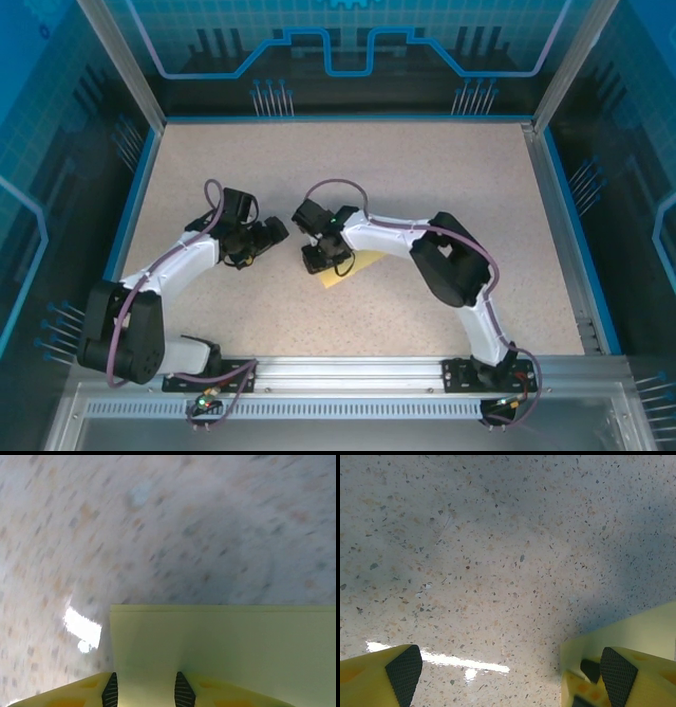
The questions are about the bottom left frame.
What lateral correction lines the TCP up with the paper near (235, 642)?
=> right: 3.1 centimetres
